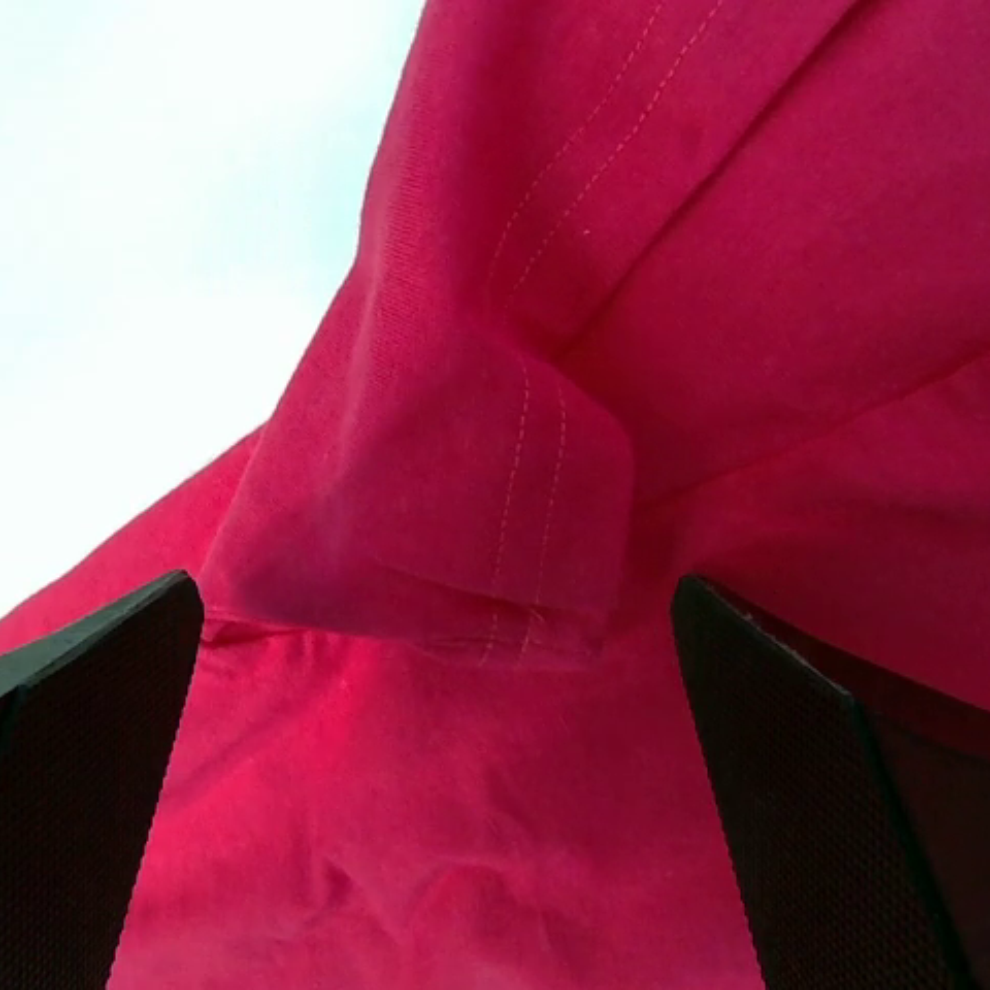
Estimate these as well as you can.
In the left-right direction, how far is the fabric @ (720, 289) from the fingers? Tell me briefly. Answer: Maybe 4.9 cm right.
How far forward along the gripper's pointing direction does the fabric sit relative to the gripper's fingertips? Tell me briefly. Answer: 3.2 cm forward.
